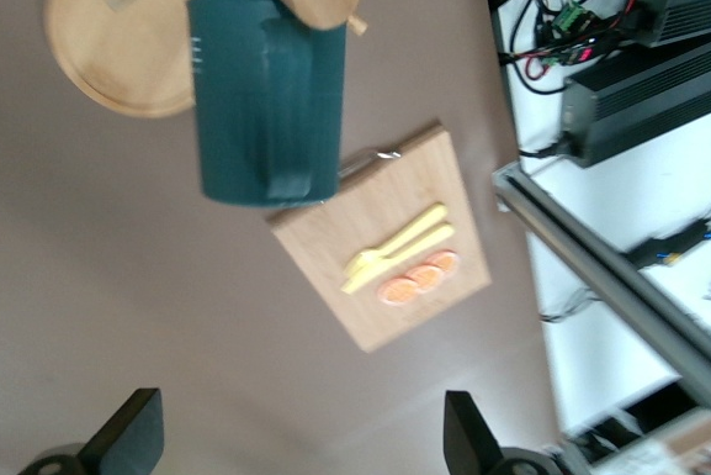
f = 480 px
depth of the cup: 17.5 cm
left/right shift for the cup: 1.3 cm to the left
